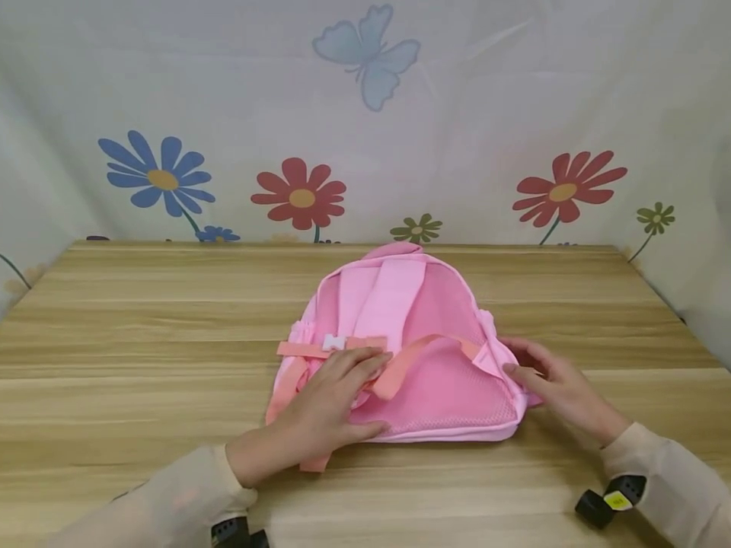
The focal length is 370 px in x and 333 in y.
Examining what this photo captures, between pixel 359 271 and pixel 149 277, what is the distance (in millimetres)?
341

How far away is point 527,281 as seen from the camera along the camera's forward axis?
632mm

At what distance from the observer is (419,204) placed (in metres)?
0.63

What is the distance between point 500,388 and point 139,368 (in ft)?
1.42

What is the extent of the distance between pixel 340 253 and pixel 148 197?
32.5cm

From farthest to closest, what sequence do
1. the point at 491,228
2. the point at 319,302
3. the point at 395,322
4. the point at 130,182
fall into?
the point at 491,228, the point at 130,182, the point at 319,302, the point at 395,322

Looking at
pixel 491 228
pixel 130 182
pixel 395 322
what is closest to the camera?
pixel 395 322

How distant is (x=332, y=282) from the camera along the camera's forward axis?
0.55m

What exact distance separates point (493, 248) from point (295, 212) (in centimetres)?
37.9

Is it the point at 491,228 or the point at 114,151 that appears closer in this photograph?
the point at 114,151

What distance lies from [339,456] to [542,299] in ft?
1.34

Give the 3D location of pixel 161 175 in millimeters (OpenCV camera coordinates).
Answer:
(-308, -164, 563)

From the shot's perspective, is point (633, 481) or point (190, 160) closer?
point (633, 481)

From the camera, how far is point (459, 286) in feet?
1.70

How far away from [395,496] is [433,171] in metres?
0.47

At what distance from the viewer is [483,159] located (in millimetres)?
561

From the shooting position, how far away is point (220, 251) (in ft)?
2.17

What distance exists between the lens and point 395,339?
445 millimetres

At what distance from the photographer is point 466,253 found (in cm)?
70.2

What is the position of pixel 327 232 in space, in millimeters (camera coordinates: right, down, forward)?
(-68, -82, 674)

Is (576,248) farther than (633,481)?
Yes

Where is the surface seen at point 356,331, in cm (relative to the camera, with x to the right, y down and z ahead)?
(-1.1, 7.9, 46.3)

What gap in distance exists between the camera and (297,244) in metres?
0.69
